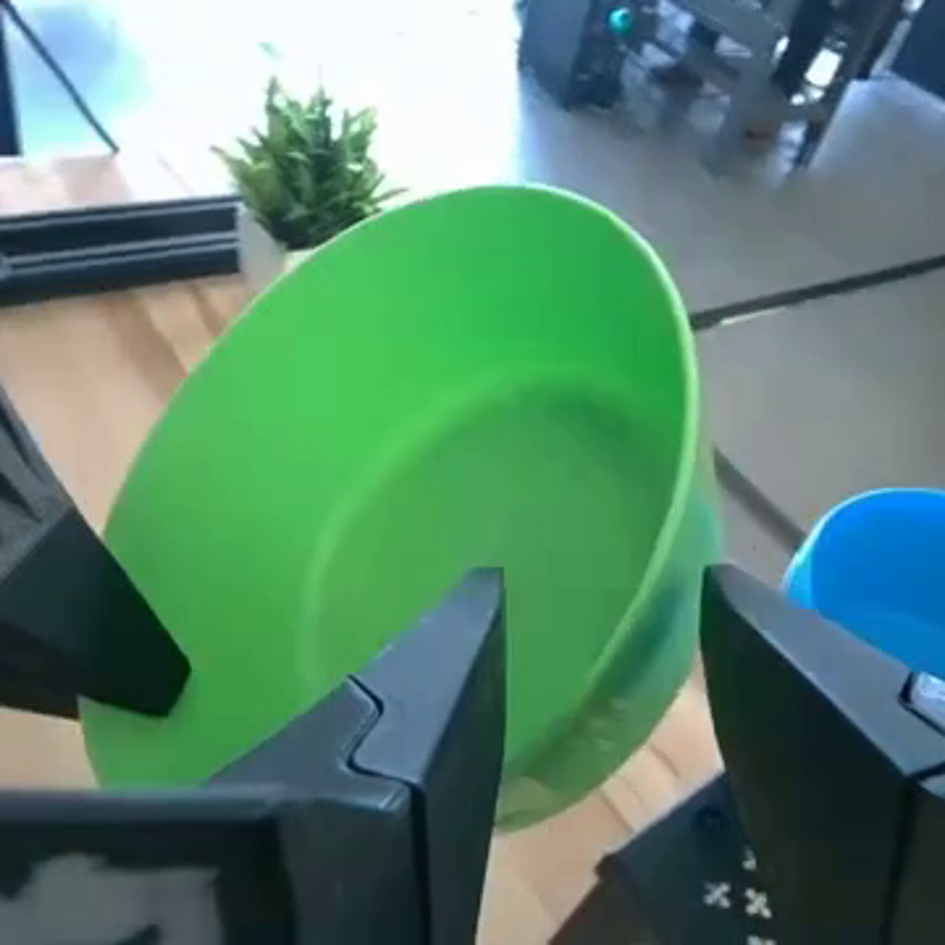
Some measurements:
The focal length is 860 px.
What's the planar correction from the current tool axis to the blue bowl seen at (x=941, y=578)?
0.113 meters right, 0.070 meters down
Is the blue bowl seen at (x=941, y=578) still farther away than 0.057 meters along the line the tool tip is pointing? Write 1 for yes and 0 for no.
1
